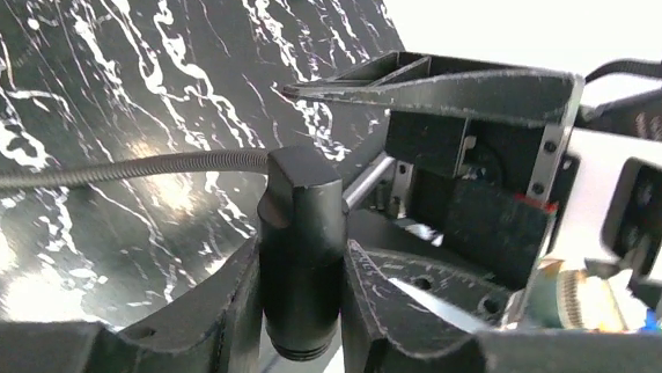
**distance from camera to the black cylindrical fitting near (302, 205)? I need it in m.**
0.111 meters

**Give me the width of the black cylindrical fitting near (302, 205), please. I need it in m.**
0.023 meters

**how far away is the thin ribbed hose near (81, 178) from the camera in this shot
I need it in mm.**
342 millimeters

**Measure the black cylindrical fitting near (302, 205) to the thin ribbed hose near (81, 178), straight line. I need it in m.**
0.287 meters

